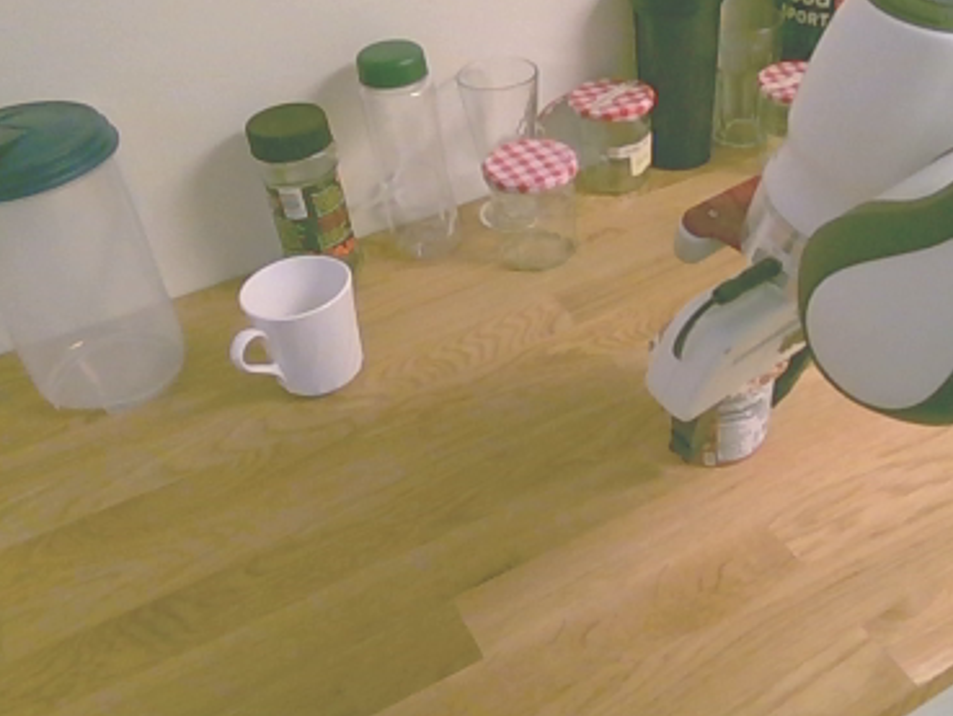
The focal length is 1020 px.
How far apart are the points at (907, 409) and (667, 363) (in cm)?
17.7
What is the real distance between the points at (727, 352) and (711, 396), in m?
0.05
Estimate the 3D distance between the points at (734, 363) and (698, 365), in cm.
3.1
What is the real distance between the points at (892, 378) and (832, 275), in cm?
4.8
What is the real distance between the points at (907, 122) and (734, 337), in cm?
14.6
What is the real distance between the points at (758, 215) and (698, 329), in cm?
7.2
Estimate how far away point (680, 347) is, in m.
0.55
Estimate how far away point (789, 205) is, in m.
0.53
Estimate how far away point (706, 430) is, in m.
0.66
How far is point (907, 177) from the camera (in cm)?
48.9
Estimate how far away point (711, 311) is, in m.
0.54
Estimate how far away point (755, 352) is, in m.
0.59
